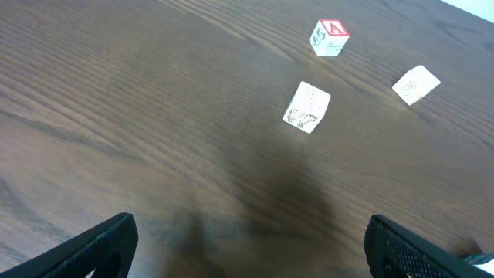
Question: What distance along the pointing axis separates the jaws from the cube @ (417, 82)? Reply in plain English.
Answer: It's 0.210 m.

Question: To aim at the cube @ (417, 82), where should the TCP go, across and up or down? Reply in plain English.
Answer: 0.191 m right and 0.007 m up, roughly.

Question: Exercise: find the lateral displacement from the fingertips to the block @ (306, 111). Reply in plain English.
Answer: From here, 0.050 m right.

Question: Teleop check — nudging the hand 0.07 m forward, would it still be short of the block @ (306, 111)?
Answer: Yes.

